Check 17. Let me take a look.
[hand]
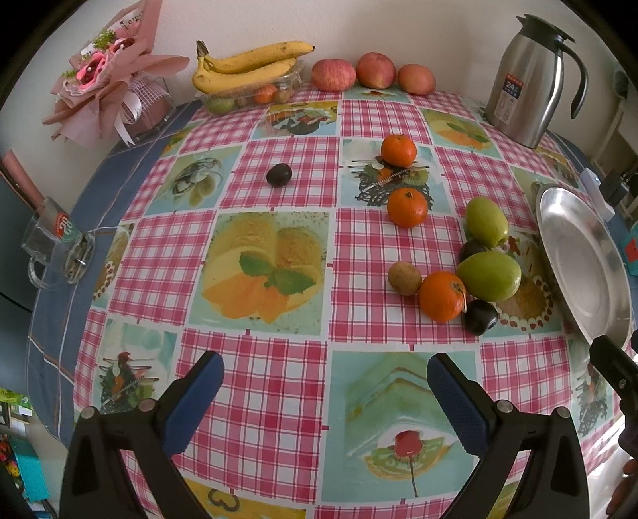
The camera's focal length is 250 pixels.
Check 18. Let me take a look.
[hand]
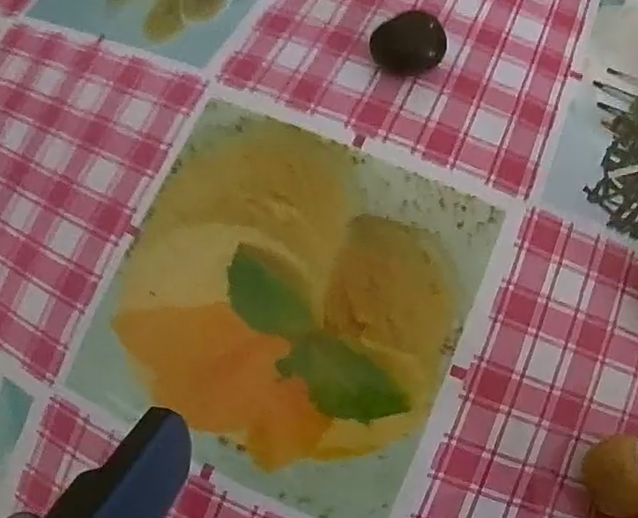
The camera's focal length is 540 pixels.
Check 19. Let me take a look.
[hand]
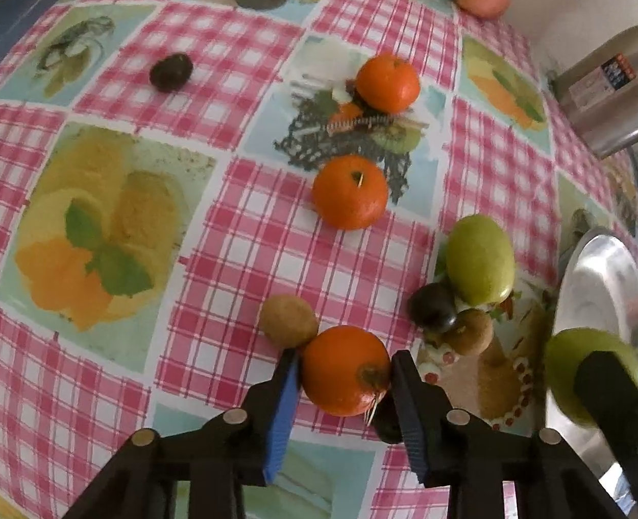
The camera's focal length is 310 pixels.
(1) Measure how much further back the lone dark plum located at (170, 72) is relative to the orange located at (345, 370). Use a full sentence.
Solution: From the viewpoint, the lone dark plum located at (170, 72) is farther than the orange located at (345, 370) by approximately 38 mm.
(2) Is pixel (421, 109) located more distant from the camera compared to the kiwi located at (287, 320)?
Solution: yes
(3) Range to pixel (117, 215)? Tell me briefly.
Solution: Measured from the camera, pixel (117, 215) is 138 mm away.
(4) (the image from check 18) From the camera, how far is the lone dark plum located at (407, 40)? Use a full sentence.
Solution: In camera coordinates, the lone dark plum located at (407, 40) has a depth of 176 mm.
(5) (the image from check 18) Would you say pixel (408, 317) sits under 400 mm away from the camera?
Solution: yes
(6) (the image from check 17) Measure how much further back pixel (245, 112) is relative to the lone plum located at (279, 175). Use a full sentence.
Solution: The difference in camera distance, pixel (245, 112) minus the lone plum located at (279, 175), is 98 mm.
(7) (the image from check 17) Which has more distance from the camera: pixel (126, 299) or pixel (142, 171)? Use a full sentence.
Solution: Comparing how far pixel (142, 171) and pixel (126, 299) are from the camera, the farther is pixel (142, 171).
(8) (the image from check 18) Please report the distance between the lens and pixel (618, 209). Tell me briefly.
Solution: The camera sees pixel (618, 209) at a depth of 171 mm.
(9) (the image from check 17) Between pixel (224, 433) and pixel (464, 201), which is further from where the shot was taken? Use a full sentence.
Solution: Given pixel (464, 201) and pixel (224, 433), the farther one from the lens is pixel (464, 201).
